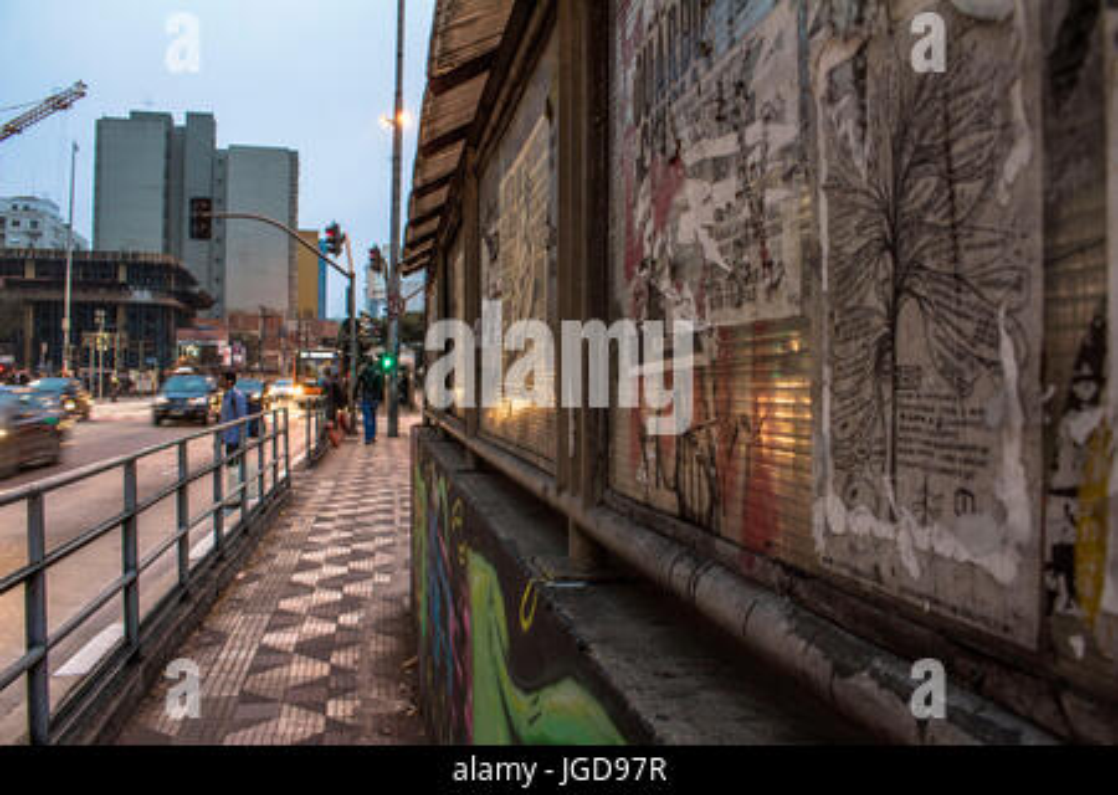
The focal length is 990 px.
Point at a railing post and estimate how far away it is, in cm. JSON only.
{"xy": [38, 624], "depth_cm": 379.0}
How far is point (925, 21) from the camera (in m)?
1.546
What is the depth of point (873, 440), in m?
1.644
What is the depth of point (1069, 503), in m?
1.389
